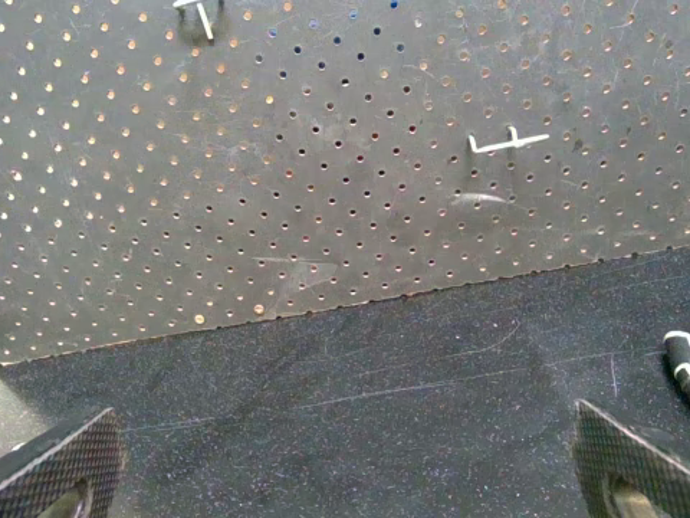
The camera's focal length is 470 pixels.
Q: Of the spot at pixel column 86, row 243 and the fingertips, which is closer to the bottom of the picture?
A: the fingertips
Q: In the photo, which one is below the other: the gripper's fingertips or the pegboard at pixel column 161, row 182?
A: the gripper's fingertips
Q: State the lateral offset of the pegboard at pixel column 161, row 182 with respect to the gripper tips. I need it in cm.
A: 14.3 cm left
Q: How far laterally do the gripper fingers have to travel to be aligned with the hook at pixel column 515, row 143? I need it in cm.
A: 10.8 cm right
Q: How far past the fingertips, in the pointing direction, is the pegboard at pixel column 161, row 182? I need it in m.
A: 0.249 m
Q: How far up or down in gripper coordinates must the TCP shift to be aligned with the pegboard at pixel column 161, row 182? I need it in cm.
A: 2.6 cm down
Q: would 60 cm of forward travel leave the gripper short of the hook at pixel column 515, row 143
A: no
